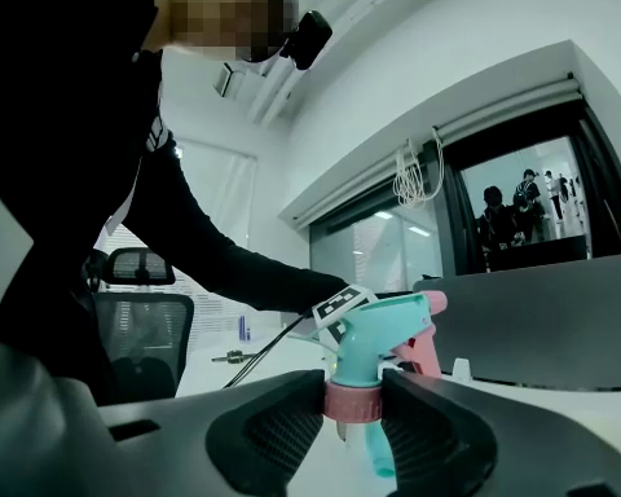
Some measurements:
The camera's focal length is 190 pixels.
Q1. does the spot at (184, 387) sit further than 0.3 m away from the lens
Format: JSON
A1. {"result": true}

